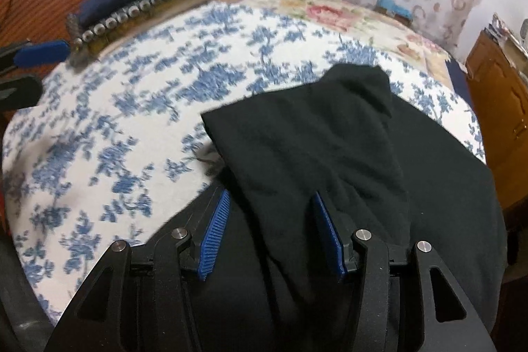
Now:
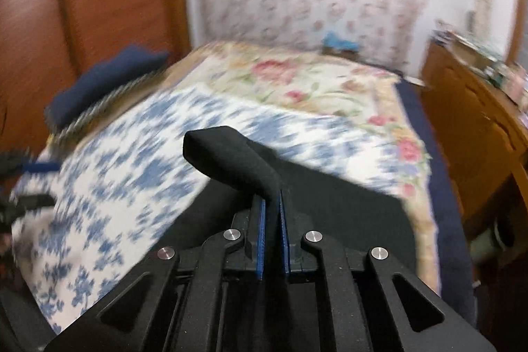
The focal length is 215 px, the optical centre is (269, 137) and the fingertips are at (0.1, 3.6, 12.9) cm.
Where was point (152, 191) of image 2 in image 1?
[208, 106]
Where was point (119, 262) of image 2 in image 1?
[144, 211]
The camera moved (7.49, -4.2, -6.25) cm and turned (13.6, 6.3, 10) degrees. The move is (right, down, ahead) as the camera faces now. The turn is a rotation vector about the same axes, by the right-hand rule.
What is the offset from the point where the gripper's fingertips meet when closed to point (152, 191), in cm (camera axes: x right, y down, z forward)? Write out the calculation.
In image 1: (208, 106)
Lens distortion: too large to triangulate
Estimated depth ≈ 23.4 cm
Right of the camera ≈ -14.7 cm
Down from the camera ≈ 6.8 cm
Offset = (right, down, depth) − fingertips = (-14.7, 6.8, 23.4) − (0.1, 3.6, 12.9) = (-14.8, 3.2, 10.5) cm
Between the fingers? no
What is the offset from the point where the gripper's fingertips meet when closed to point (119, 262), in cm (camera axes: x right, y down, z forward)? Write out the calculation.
In image 1: (144, 211)
Lens distortion: too large to triangulate
Estimated depth ≈ 15.7 cm
Right of the camera ≈ -16.1 cm
Down from the camera ≈ 13.4 cm
Offset = (right, down, depth) − fingertips = (-16.1, 13.4, 15.7) − (0.1, 3.6, 12.9) = (-16.2, 9.8, 2.8) cm
Between the fingers? no
